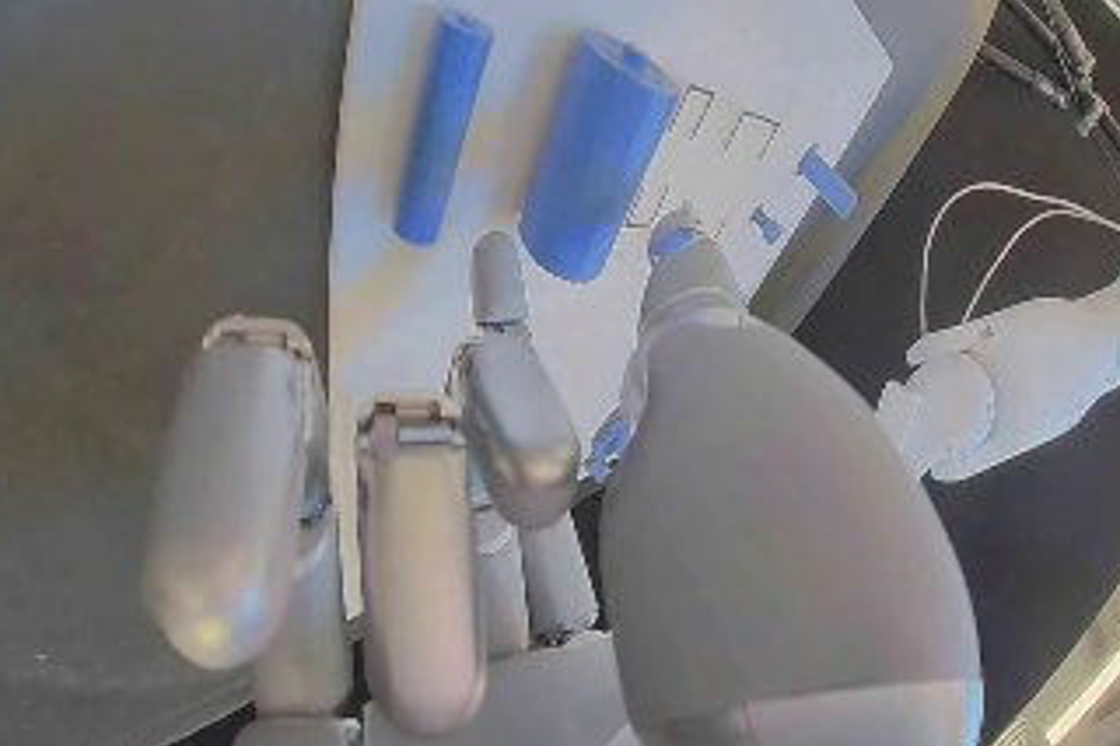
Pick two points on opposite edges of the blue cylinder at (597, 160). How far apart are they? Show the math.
Physical span ≈ 3.1 cm
Edges: (544, 143), (641, 175)
Span in pixels = √((641 − 544)² + (175 − 143)²) = 102 px
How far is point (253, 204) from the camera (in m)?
0.098
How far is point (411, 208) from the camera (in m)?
0.115
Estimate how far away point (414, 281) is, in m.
0.151
